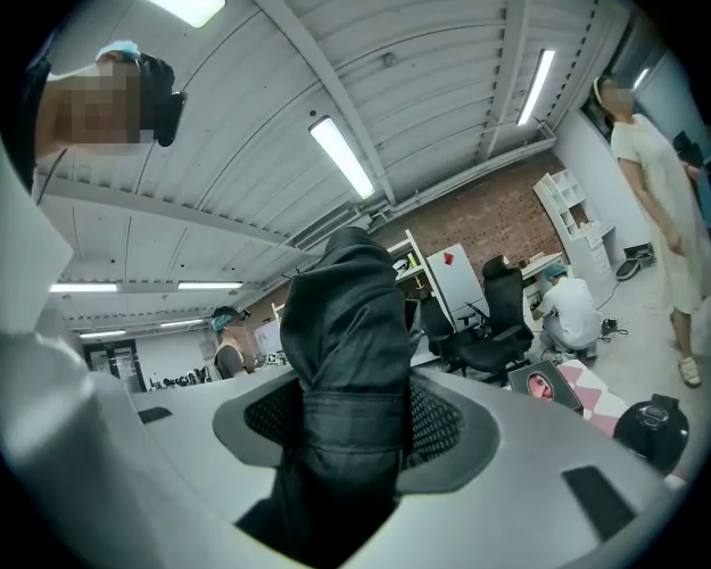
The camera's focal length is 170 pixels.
[request] Estimate the real-world distance between point (514, 244) and point (250, 296). Give it in meters.
[reply] about 6.58m
[request] Is point (251, 332) further away from the camera than point (394, 249)?
[reply] yep
[request] What is the depth value of point (220, 149), in meters?
[reply] about 1.11m
[request] Depth estimate for point (307, 203), please. Give it in meters.
[reply] about 2.43m
[request] What's the z-distance of point (250, 296) from the camera, in meters?
[reply] about 4.78m
[request] Estimate the true distance between point (220, 149) and point (251, 332). Give it in meters.
[reply] about 5.07m
[request] Less than 6m from the camera: is that where point (397, 198) is?
[reply] yep
